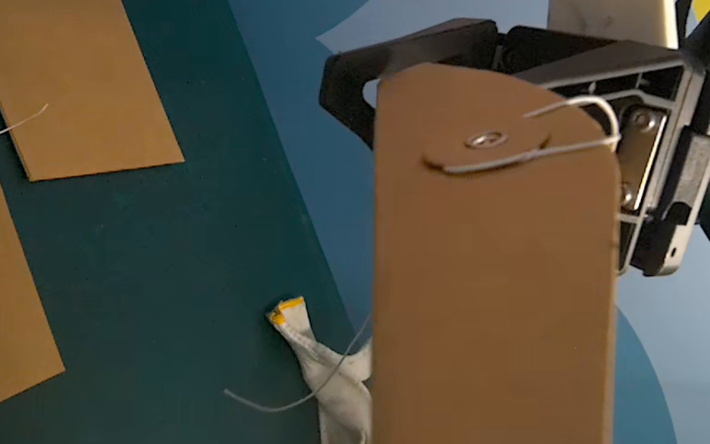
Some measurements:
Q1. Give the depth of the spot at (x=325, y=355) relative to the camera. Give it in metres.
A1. 0.602 metres.

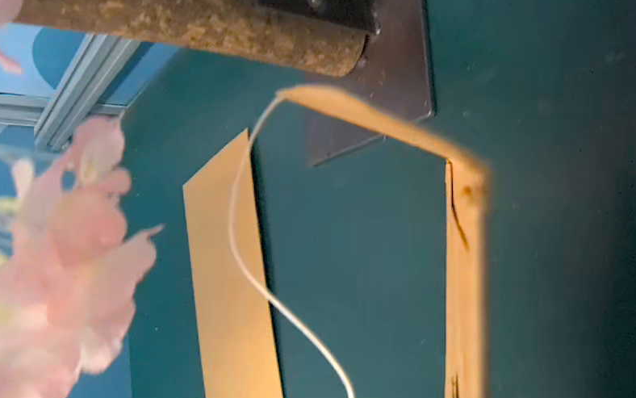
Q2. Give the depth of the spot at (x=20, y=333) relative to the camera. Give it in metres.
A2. 0.183 metres.

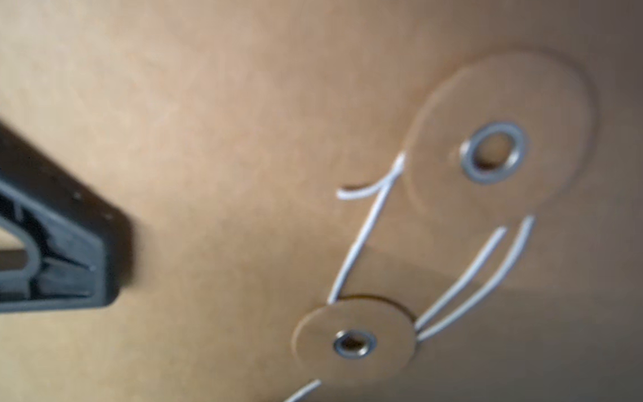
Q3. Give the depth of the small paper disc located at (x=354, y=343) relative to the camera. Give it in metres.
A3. 0.082 metres.

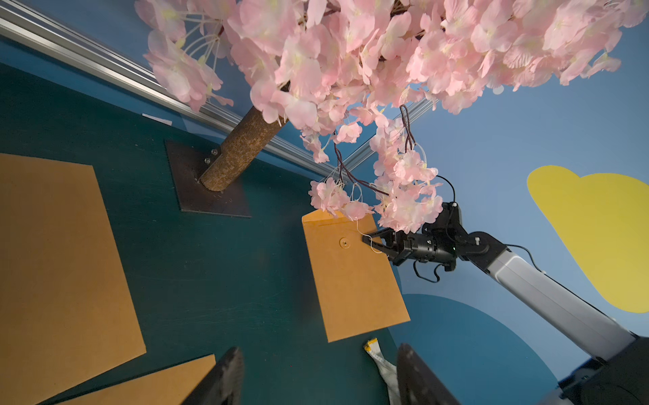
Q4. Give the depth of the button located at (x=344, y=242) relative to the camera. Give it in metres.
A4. 0.495 metres.

